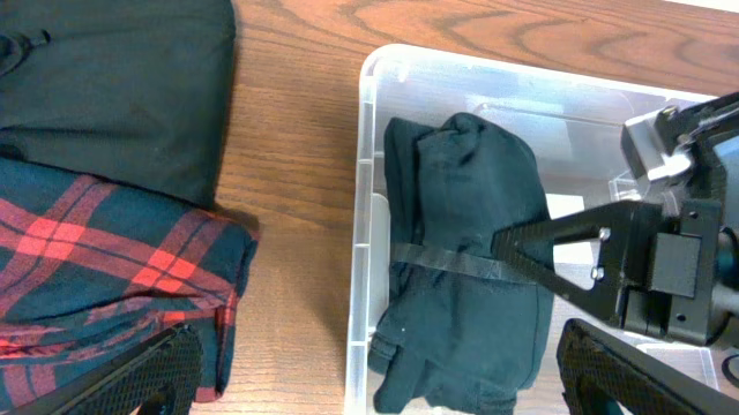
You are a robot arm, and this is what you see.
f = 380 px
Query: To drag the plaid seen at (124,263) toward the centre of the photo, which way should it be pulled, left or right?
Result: Right
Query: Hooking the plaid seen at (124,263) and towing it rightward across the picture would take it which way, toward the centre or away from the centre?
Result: Toward the centre
